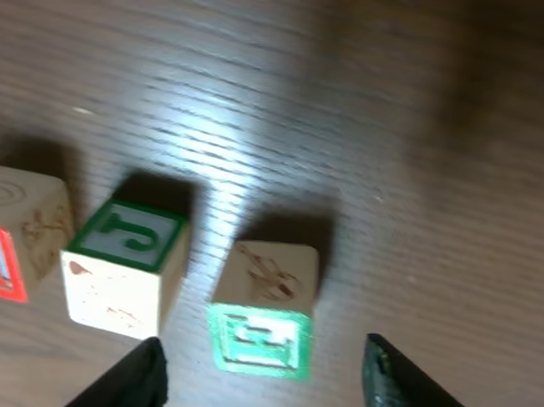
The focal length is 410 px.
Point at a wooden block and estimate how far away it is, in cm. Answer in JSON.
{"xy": [126, 255], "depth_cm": 11.7}
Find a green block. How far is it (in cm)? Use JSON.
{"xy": [262, 336], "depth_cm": 11.8}
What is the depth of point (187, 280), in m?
0.153
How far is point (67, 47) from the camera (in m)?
0.112
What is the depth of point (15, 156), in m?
0.135
